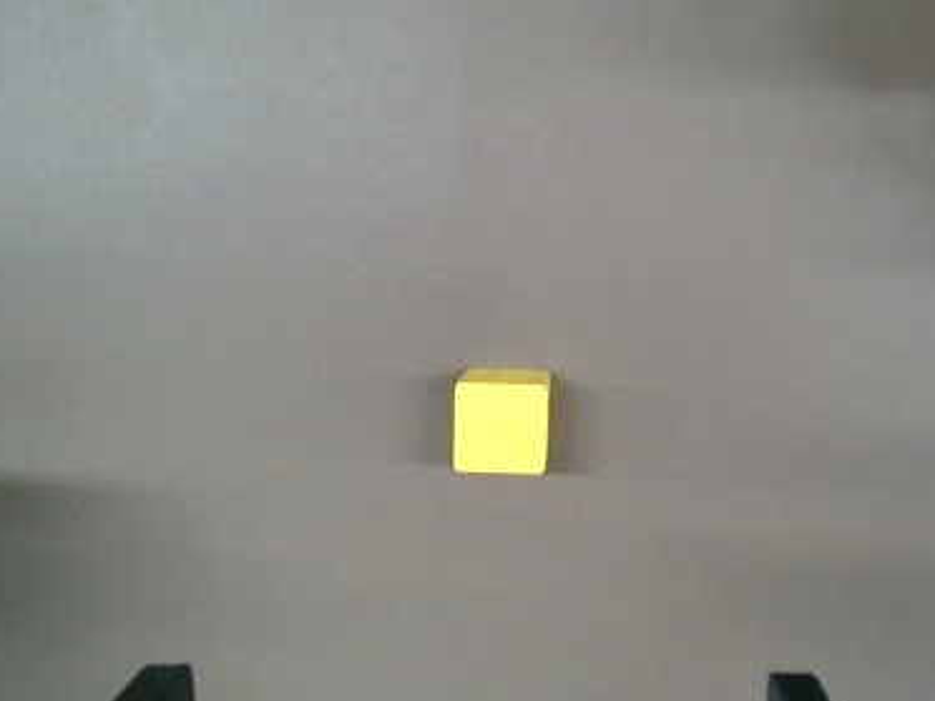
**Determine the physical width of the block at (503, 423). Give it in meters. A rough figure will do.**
roughly 0.05 meters

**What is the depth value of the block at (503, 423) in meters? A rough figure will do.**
About 0.52 meters from the camera.

